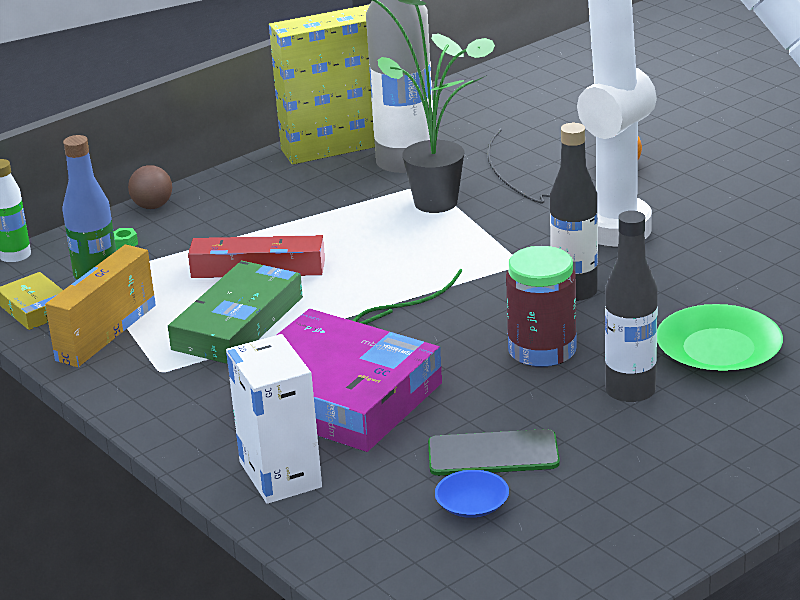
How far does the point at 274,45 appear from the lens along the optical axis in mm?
2745

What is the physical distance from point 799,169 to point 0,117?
306.6 centimetres

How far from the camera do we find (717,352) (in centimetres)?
229.6

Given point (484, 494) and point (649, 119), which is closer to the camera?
point (484, 494)

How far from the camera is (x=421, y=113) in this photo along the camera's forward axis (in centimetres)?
272.7

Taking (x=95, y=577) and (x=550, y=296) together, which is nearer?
(x=550, y=296)

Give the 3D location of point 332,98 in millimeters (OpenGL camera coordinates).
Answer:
(-99, 296, -2779)

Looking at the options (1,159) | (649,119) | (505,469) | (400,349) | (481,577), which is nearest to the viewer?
(481,577)

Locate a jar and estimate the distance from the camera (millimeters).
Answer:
(541, 306), 2245 millimeters

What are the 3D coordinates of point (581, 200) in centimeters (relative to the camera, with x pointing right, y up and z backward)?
(22.6, 12.4, -235.5)

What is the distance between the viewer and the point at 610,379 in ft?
7.290

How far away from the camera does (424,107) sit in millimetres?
2600

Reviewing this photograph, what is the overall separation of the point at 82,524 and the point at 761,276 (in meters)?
1.200

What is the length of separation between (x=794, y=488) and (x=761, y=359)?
9.30 inches

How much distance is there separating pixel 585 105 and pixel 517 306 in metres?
0.347

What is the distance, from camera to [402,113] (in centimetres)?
271.6

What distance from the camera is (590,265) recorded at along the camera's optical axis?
2.407 m

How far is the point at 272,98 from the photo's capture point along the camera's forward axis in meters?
2.951
